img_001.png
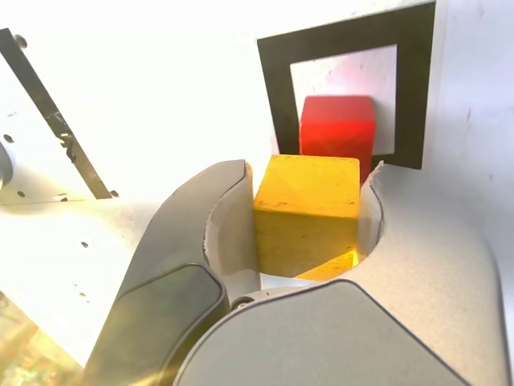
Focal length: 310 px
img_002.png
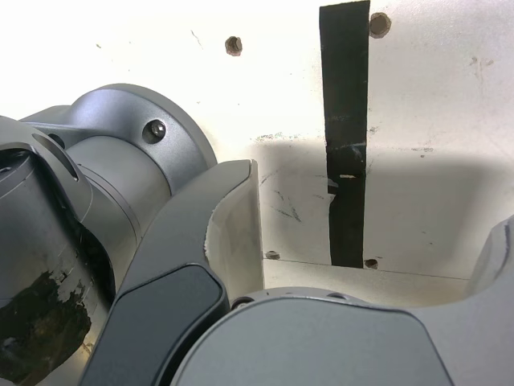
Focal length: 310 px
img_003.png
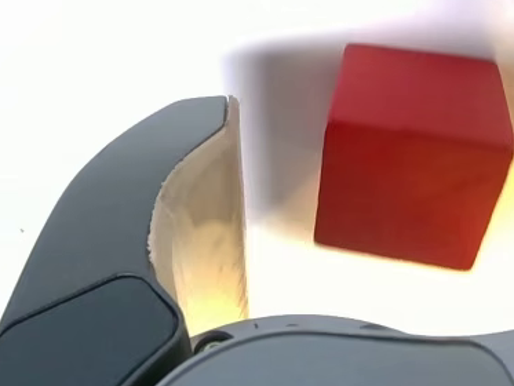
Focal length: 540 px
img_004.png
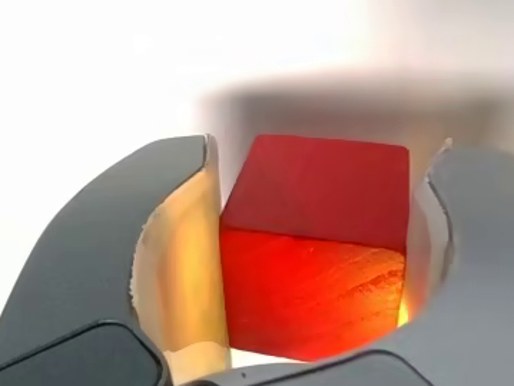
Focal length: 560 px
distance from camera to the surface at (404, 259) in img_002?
approximately 19.1cm
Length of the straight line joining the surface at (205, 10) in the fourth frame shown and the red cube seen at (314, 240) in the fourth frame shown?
approximately 7.4cm
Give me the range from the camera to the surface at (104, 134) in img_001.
approximately 25.5cm
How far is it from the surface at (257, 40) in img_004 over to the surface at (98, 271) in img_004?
approximately 9.2cm
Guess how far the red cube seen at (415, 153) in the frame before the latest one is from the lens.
approximately 11.4cm
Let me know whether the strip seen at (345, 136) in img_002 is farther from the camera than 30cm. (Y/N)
N
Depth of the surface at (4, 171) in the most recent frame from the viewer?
approximately 19.6cm
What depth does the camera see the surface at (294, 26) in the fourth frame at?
approximately 14.8cm
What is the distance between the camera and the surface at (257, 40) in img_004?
approximately 15.2cm
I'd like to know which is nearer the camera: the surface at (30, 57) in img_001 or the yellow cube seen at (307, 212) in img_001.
the yellow cube seen at (307, 212) in img_001
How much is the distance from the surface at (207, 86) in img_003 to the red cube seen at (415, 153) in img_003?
approximately 7.6cm
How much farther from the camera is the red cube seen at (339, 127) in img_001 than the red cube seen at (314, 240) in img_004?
5.3cm
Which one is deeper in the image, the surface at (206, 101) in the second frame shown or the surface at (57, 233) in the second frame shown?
the surface at (206, 101) in the second frame shown
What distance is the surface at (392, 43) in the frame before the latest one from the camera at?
approximately 14.4cm
